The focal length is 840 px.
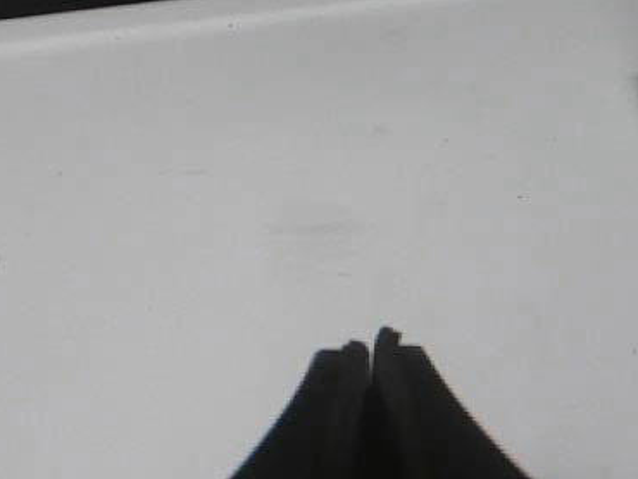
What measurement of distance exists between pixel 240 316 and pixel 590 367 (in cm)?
13.6

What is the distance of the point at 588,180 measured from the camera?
0.353 metres

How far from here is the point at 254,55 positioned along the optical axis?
0.379 metres

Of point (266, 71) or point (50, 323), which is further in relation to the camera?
point (266, 71)

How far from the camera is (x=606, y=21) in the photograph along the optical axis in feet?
1.260

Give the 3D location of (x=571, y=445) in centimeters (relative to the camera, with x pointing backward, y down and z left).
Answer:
(-31.0, 7.6, -9.3)

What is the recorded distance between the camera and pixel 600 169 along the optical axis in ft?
1.162

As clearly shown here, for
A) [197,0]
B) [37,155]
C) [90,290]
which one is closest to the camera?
[90,290]

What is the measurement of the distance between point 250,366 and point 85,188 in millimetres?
102

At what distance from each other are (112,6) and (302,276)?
0.523 ft

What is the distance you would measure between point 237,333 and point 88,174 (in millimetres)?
94

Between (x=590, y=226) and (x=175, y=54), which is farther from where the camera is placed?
(x=175, y=54)

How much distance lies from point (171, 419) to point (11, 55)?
17.9 centimetres

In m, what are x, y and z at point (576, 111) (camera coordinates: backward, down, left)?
(-0.366, -0.057, -0.114)

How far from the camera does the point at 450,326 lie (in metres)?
0.328

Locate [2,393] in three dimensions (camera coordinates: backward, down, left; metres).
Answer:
(-0.320, 0.056, 0.115)

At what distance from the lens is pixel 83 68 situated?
0.377 m

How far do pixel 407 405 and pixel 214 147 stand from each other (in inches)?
10.74

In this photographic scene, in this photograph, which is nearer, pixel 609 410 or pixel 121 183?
pixel 609 410

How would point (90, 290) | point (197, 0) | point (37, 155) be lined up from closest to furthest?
point (90, 290)
point (37, 155)
point (197, 0)

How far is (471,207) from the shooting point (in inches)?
13.72

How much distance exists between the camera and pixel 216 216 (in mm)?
348

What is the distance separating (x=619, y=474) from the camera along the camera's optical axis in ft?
1.002
